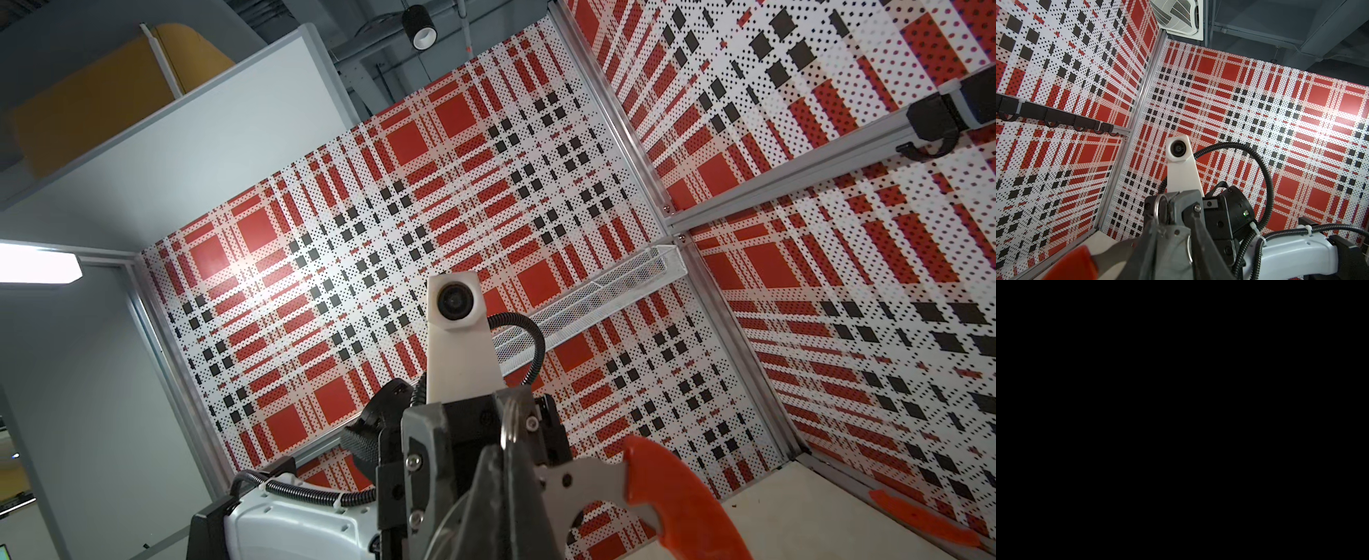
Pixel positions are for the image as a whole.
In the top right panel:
(1) I'd like the distance from the camera to the spot at pixel (1107, 178). Answer in a sentence.
Solution: As far as I can tell, the spot at pixel (1107, 178) is 74.5 cm from the camera.
(2) Depth to the spot at pixel (1095, 90), please. Answer in a sentence.
Solution: The distance between the lens and the spot at pixel (1095, 90) is 49.1 cm.
(3) camera-to-spot at pixel (1087, 106) minus camera-to-spot at pixel (1052, 119)? Answer in a sentence.
Solution: From the viewpoint, the spot at pixel (1087, 106) is farther than the spot at pixel (1052, 119) by approximately 13.2 cm.
(4) If I drew a straight line from the spot at pixel (1155, 95) to the spot at pixel (1326, 79), how long would it be? Answer in a sentence.
Solution: The actual distance between the spot at pixel (1155, 95) and the spot at pixel (1326, 79) is close to 72.4 cm.
(5) Is distance camera to the spot at pixel (1326, 79) smaller than 27 cm? Answer yes or no.
Solution: No.
(6) If I'm looking through this camera, how far away is the spot at pixel (1239, 119)? Answer in a sentence.
Solution: From where the picture was taken, the spot at pixel (1239, 119) is about 70.9 cm away.
